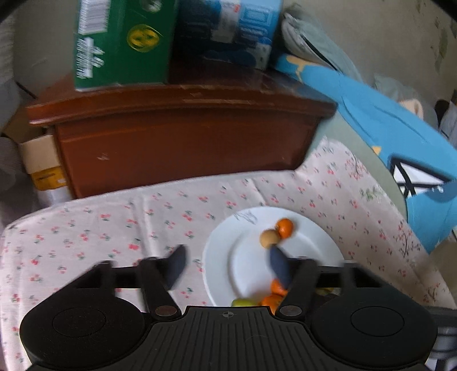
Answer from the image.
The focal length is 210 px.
<question>Of the cardboard box at column 122, row 43 and the white plate at column 237, row 269, which is a longer way from the camera?</question>
<answer>the white plate</answer>
<question>how wide would u say the orange at column 284, row 226 is
No need to be exact.</question>
<answer>25 mm</answer>
<question>What depth would a depth sensor at the camera report for the orange at column 284, row 226? No need to be exact.</question>
<answer>283 mm</answer>
<question>Can you measure the orange at column 284, row 226 to the cardboard box at column 122, row 43? No need to be exact.</question>
<answer>302 mm</answer>
